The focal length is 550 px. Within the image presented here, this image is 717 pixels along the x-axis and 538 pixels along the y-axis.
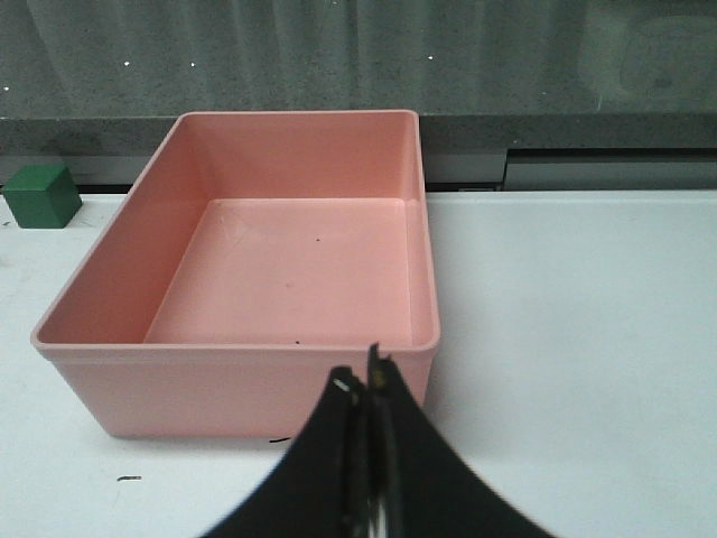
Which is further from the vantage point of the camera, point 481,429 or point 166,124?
point 166,124

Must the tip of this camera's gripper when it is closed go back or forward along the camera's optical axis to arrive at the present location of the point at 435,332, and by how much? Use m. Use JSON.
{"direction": "forward", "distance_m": 0.194}

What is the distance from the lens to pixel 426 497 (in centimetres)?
6.9

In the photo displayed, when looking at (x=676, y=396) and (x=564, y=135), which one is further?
(x=564, y=135)

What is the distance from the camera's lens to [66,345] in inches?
12.43

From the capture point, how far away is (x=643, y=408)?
1.278 feet

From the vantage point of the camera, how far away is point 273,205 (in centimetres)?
60.1

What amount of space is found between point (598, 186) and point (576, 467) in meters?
0.36

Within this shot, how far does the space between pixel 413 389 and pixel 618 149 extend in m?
0.40

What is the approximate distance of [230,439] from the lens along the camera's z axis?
14.97 inches

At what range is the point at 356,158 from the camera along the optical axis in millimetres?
575

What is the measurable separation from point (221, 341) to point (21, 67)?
1.647ft

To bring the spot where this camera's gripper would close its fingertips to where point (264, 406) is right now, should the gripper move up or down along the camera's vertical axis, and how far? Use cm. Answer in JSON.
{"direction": "down", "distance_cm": 6.3}

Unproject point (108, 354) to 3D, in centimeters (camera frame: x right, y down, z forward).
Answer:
(-14.1, 5.6, 31.7)

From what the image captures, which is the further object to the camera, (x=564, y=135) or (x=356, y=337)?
(x=564, y=135)

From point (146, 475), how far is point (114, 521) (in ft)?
0.10

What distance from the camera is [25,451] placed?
0.38 m

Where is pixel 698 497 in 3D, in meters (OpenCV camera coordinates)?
(0.210, 0.147, 0.339)

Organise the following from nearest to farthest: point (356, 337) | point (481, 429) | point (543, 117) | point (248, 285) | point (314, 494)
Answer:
point (314, 494), point (481, 429), point (356, 337), point (248, 285), point (543, 117)

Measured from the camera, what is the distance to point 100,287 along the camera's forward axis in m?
0.39

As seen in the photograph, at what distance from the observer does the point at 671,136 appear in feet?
1.83

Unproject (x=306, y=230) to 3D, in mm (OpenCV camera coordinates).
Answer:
(-50, -26, 565)

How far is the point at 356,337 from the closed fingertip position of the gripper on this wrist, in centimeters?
33.1

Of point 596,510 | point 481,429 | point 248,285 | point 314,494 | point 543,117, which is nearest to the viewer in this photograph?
point 314,494

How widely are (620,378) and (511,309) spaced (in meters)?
0.10

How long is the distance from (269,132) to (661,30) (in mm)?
555

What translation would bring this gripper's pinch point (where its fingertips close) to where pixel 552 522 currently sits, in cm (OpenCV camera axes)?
(11.4, 12.6, 21.4)
